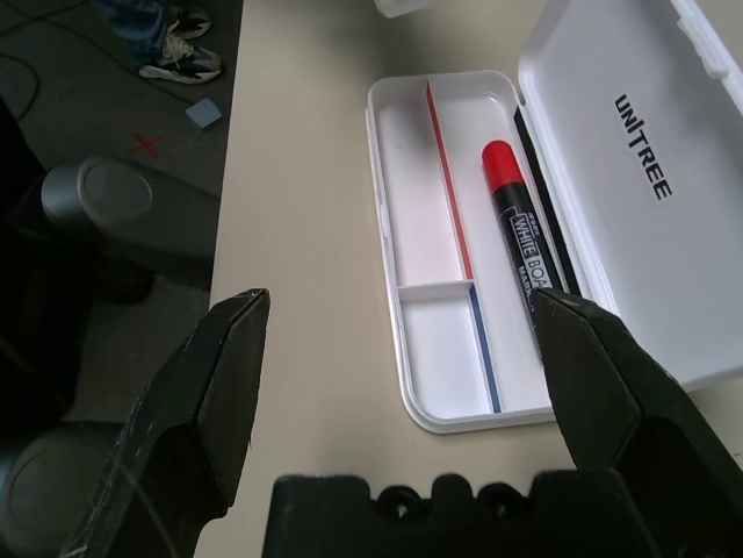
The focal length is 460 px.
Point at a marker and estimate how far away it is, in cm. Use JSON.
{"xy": [532, 260], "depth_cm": 21.2}
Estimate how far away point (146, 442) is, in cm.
7.2
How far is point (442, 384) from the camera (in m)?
0.198
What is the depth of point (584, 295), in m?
0.205
